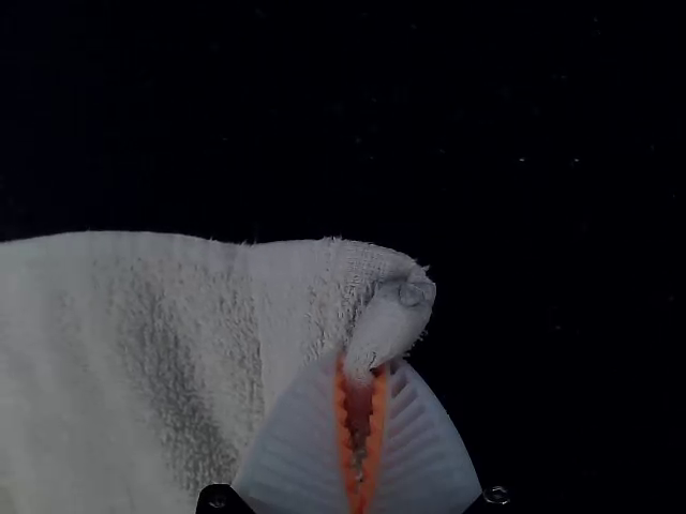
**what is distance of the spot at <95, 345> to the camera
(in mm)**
175 mm

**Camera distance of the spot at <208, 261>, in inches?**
6.2 in

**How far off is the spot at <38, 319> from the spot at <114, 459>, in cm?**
5.9 cm

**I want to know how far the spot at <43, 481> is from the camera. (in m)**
0.191 m

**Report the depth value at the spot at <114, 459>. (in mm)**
173 mm

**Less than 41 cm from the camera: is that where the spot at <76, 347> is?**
Yes

